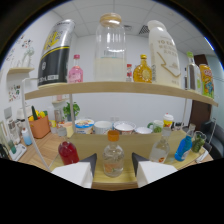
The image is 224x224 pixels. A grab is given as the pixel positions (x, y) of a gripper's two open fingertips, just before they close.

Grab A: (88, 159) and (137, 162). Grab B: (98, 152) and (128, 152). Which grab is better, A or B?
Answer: B

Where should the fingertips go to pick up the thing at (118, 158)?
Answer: [[92, 148], [133, 149]]

